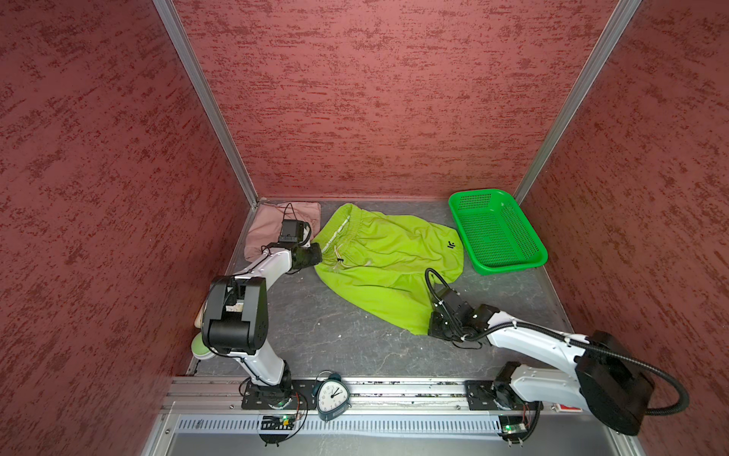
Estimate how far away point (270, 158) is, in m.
1.10
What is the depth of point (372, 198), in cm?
127.2
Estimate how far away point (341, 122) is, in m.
0.97
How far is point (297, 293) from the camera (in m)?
0.95
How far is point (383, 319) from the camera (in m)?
0.88
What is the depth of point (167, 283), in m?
0.75
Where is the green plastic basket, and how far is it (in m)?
(496, 236), 1.107 m
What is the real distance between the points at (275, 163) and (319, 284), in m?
0.53
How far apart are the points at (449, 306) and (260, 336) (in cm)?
43.2
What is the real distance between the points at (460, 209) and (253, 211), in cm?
92.7
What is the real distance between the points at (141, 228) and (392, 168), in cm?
82.4
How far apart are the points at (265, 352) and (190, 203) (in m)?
0.55
